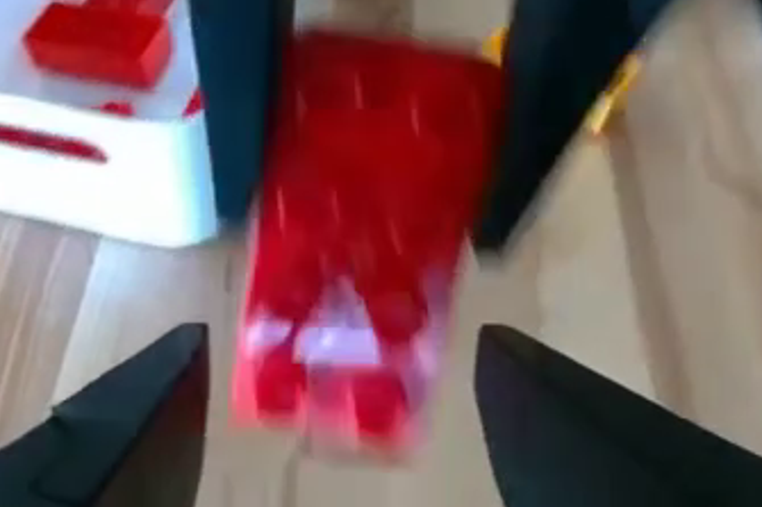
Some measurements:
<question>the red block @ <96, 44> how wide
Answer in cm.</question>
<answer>3.5 cm</answer>
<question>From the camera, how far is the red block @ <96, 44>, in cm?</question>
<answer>34.9 cm</answer>
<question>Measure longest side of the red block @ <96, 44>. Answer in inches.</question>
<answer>2.6 in</answer>
